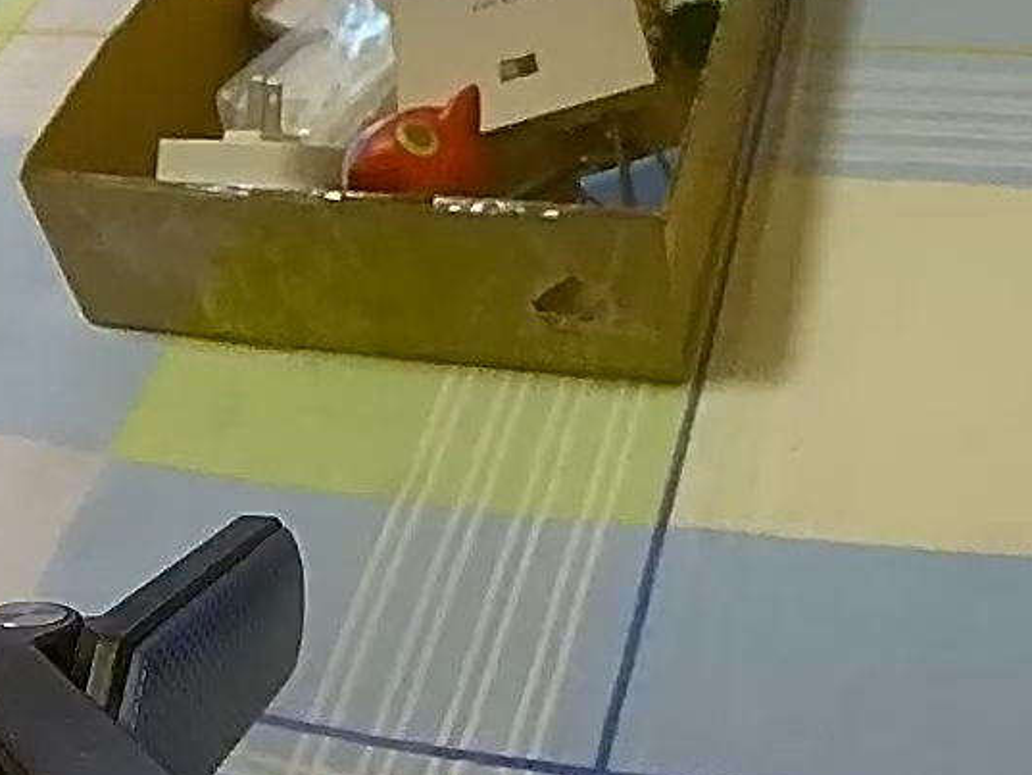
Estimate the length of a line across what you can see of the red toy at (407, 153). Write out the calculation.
True size ≈ 4.1 cm
Opposite edges: (346, 167), (483, 138)
Size in pixels = √((483 − 346)² + (167 − 138)²) = 140 px
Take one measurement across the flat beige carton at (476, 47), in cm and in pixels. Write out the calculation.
True size ≈ 8.8 cm
Opposite edges: (388, 72), (636, 4)
Size in pixels = √((636 − 388)² + (72 − 4)²) = 257 px
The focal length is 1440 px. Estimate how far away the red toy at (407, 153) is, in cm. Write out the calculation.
Depth = focal length × true size ÷ size in pixels = 1440 × 4.1 ÷ 140 = 42.2 cm
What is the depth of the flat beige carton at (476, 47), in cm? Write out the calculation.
Depth = focal length × true size ÷ size in pixels = 1440 × 8.8 ÷ 257 = 49.3 cm
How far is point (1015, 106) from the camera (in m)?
0.49
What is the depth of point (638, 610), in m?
0.35
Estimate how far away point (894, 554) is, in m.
0.36
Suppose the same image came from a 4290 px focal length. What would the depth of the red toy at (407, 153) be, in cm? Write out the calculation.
Depth = focal length × true size ÷ size in pixels = 4290 × 4.1 ÷ 140 = 125.6 cm
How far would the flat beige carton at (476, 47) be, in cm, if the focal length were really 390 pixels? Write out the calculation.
Depth = focal length × true size ÷ size in pixels = 390 × 8.8 ÷ 257 = 13.4 cm
